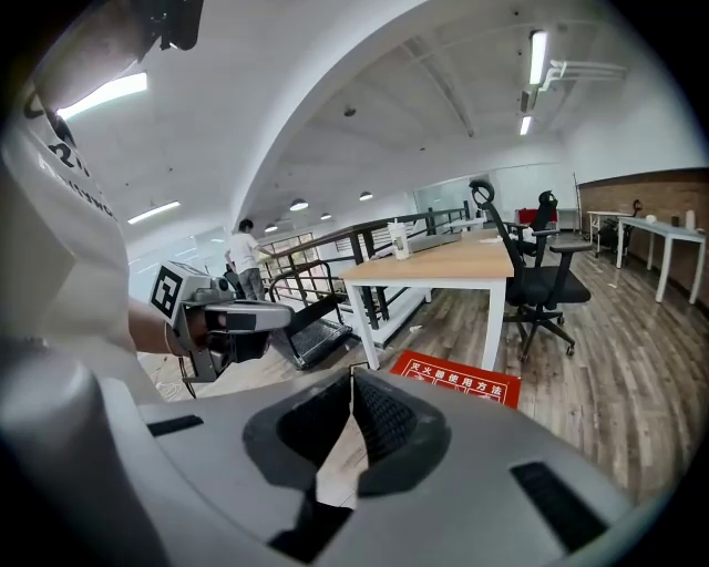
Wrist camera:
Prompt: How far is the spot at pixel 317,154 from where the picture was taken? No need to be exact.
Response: 3.8 m from the camera.

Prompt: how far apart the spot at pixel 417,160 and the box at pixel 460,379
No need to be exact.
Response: Best guess: 6.9 m.

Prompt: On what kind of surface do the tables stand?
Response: The tables stand on a floor with a wood-plank appearance.

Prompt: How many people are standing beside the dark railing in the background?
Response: One person

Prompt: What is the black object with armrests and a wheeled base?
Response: An office chair

